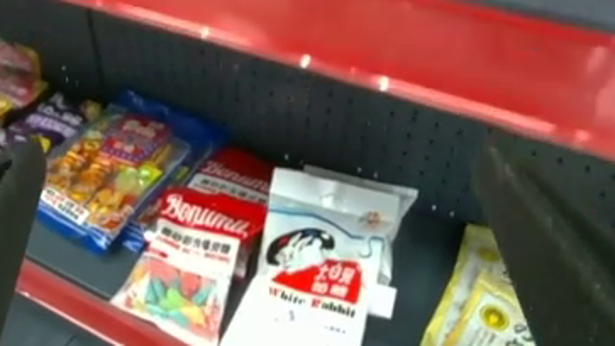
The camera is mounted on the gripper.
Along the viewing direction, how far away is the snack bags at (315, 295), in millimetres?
574 mm
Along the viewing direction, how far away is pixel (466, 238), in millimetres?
682 mm
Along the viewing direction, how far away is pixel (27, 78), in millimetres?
835 mm
